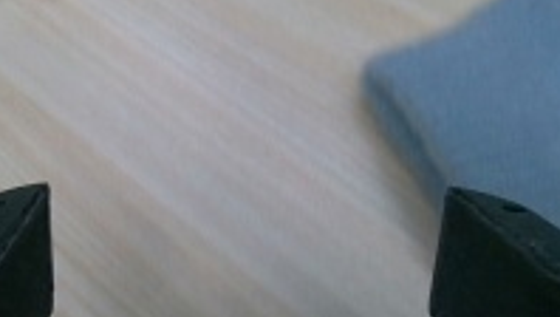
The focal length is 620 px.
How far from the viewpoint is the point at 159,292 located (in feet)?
0.43

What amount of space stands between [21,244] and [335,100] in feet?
0.32

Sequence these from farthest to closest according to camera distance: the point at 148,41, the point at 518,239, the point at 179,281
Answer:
1. the point at 148,41
2. the point at 179,281
3. the point at 518,239

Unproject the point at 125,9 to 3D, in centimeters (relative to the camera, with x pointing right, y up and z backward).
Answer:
(-4.3, 4.1, -16.7)

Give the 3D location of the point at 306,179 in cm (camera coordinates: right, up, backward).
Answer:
(0.6, -0.5, -14.5)

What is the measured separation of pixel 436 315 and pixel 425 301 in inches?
1.27

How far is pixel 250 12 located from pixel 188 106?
33 millimetres

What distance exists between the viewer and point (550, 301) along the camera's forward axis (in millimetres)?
76

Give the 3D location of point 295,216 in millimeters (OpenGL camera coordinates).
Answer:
(3, -13, -140)

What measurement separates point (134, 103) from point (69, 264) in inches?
1.74

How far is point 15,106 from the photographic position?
5.96 inches

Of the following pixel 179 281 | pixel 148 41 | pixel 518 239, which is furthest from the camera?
pixel 148 41

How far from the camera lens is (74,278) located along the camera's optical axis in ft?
0.43

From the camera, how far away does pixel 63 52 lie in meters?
0.16

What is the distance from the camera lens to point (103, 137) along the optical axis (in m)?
0.15

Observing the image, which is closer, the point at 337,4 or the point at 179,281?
the point at 179,281

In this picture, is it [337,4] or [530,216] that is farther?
[337,4]

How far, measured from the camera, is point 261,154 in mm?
147

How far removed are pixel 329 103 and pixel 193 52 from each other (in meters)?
0.04

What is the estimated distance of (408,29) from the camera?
16.5 cm

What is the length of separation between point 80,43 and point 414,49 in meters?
0.09

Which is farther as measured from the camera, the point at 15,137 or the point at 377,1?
the point at 377,1

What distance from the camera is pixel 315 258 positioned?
13.6 cm
